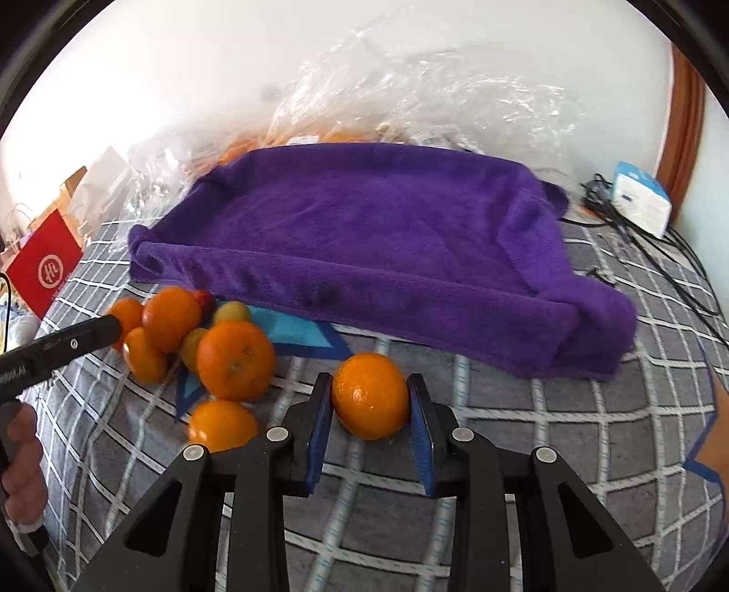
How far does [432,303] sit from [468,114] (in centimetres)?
30.4

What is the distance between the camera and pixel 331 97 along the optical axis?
313 mm

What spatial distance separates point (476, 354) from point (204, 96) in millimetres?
604

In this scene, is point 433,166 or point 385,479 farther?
point 433,166

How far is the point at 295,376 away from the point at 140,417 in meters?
0.109

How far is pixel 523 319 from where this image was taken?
0.116 meters

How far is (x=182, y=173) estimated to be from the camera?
287 millimetres

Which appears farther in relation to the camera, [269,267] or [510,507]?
[269,267]

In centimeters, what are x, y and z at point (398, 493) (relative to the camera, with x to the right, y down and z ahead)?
(1.2, 7.6, 9.9)

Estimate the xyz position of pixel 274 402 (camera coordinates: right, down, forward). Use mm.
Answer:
(-48, 46, 131)

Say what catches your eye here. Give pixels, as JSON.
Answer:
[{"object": "red paper bag", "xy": [43, 269]}]

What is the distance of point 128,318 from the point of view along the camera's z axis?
0.141 metres

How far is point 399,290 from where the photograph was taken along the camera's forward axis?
13.1cm

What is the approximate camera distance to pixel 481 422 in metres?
0.116

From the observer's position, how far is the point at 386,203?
0.767 ft

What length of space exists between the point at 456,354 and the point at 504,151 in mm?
303

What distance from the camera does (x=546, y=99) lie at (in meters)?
0.202
